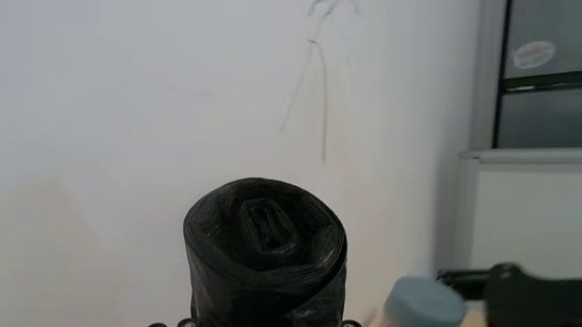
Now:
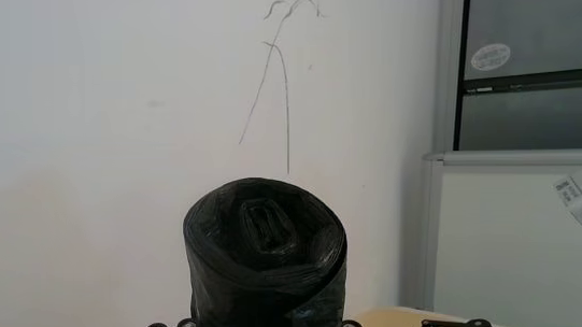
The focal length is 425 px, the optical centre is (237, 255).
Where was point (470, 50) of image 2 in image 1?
[512, 47]
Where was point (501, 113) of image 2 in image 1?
[543, 112]
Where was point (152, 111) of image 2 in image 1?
[203, 101]
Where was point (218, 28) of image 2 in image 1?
[264, 26]
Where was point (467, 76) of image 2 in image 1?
[508, 75]
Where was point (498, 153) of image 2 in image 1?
[538, 151]
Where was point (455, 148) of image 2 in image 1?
[494, 146]
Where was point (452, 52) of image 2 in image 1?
[492, 49]
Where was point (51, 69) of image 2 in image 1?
[120, 61]
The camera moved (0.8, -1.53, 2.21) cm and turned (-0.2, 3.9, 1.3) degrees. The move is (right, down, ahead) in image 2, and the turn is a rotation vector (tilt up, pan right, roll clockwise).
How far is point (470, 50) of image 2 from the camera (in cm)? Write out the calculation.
Match in image 1: (512, 47)
Lens distortion: small
With the camera's turn undone = (512, 47) rotated by (0.2, -3.9, -1.3) degrees = (469, 48)
Disparity in y = 48 - 50 = -2 px, too small to triangulate
Estimated depth ≈ 106.0 cm
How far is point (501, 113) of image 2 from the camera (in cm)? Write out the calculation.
Match in image 1: (543, 112)
Lens distortion: small
With the camera's turn undone = (543, 112) rotated by (0.2, -3.9, -1.3) degrees = (498, 110)
Disparity in x = 498 - 501 = -3 px, too small to triangulate
Estimated depth ≈ 106.2 cm
